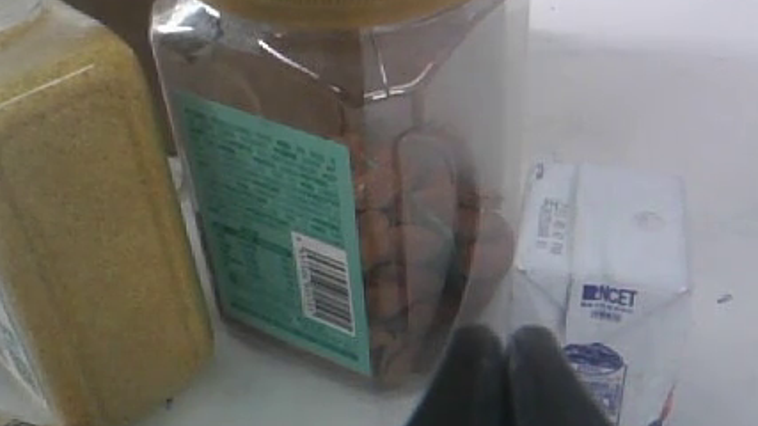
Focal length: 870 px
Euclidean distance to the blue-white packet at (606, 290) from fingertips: 0.110 m
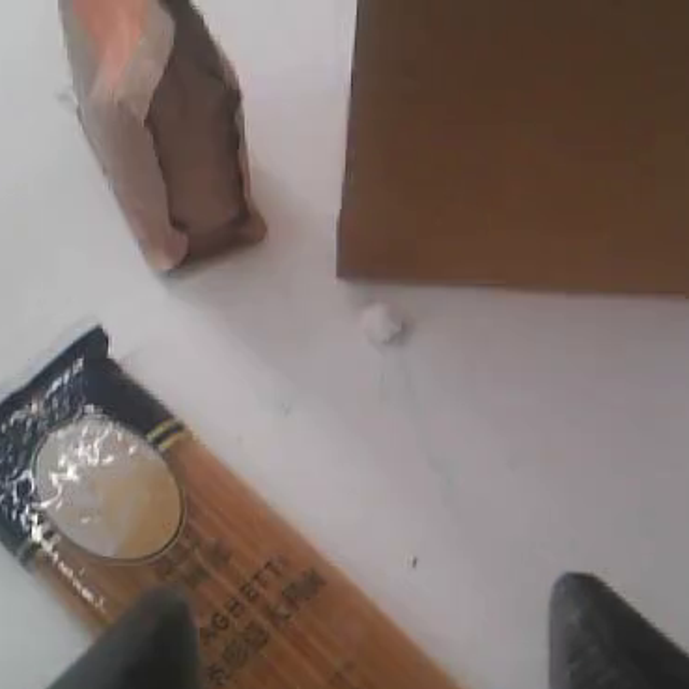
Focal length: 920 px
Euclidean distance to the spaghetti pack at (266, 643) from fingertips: 0.255 m
